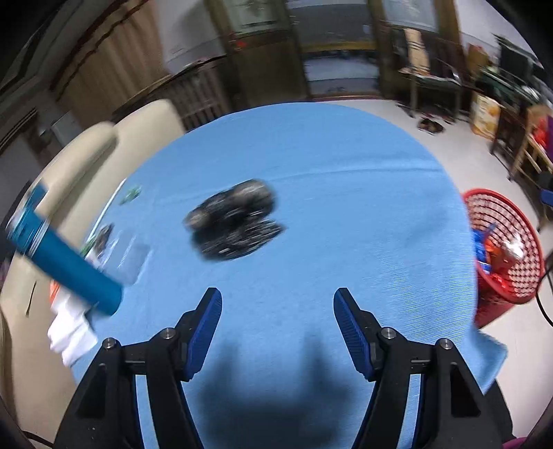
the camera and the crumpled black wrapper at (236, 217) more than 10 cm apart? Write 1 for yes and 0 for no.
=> 1
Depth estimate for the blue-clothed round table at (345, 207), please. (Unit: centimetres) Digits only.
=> 26.6
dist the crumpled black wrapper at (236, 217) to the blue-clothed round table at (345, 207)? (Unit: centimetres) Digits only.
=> 14.0
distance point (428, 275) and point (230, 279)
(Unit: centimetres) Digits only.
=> 22.7
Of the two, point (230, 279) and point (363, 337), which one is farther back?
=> point (230, 279)
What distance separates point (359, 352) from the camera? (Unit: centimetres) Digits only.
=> 7.1
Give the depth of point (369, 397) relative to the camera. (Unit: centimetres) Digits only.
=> 13.3
